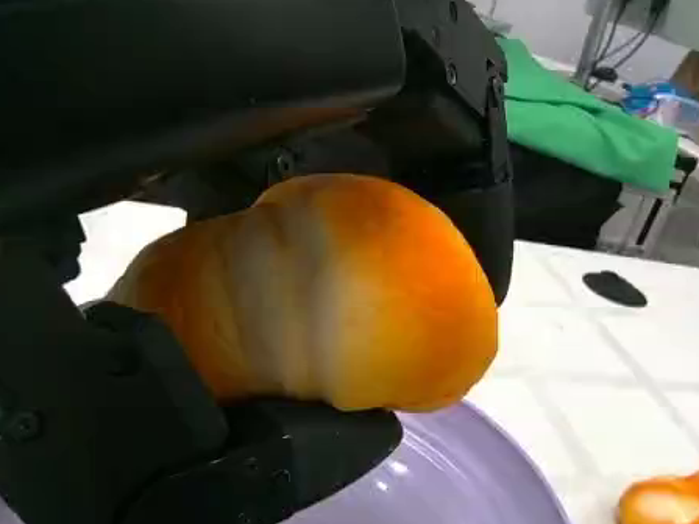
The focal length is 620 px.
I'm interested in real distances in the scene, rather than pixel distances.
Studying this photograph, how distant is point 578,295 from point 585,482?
0.230 meters

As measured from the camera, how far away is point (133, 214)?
458 mm

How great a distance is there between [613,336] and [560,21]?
6.218 ft

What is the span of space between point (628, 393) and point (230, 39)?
37.7 cm

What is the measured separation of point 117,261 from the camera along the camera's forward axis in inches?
15.57

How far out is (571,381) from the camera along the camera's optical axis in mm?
375

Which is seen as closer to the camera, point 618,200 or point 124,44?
point 124,44

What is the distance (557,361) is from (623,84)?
140.9 cm

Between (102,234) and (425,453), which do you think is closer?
(425,453)

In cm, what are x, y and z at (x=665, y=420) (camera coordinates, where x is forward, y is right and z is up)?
(35.5, 19.2, -9.7)

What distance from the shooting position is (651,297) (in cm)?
52.5

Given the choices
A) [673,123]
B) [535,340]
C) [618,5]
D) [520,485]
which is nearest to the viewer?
[520,485]

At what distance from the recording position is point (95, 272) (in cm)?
37.9

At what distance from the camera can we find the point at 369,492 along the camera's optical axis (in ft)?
0.851

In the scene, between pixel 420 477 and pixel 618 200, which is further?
pixel 618 200

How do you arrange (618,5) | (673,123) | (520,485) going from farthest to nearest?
1. (618,5)
2. (673,123)
3. (520,485)

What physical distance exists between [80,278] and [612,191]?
62.9 cm

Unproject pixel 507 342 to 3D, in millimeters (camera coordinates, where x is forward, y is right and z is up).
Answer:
(401, 105, -54)

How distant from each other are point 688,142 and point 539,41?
1177mm

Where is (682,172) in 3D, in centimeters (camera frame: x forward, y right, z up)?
(75.6, 43.2, 11.7)

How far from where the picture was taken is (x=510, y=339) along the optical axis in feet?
1.332

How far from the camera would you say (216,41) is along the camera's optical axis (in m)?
0.067

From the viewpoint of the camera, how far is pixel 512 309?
0.446m
